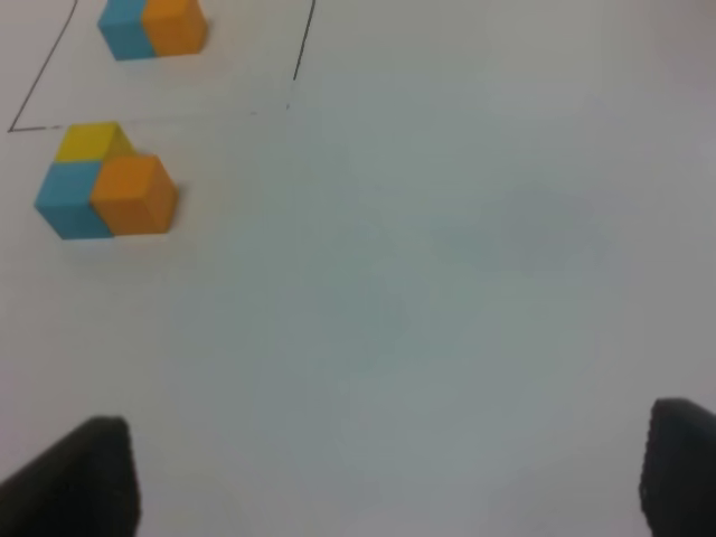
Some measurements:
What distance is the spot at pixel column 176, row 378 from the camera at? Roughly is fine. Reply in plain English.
Maybe 0.41 meters.
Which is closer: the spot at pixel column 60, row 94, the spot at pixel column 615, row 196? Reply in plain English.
The spot at pixel column 615, row 196 is closest.
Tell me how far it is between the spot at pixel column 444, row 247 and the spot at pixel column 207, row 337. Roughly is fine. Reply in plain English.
Roughly 0.16 meters.
